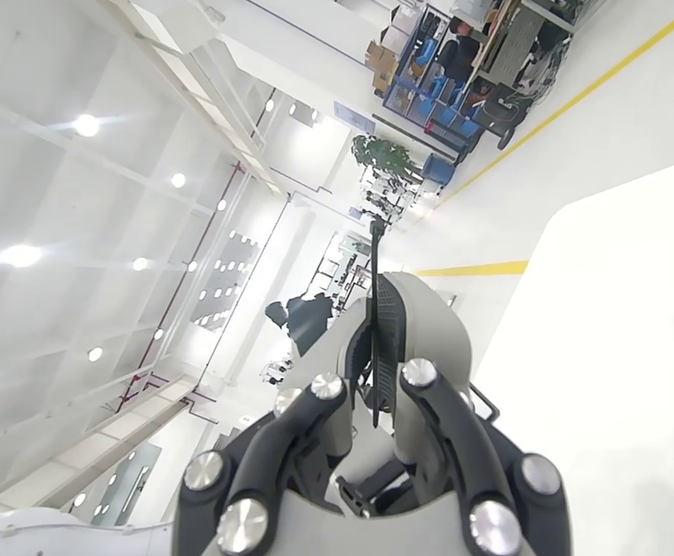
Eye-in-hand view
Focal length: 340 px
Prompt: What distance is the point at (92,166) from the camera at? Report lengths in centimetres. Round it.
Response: around 508 cm

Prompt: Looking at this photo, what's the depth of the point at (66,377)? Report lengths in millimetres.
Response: around 5868 mm

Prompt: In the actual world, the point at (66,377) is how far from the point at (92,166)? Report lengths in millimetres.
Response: around 3394 mm

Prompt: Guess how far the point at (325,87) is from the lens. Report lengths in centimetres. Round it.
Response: around 472 cm

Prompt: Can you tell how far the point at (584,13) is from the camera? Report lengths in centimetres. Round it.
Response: around 305 cm

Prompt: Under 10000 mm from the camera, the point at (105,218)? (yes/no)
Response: yes

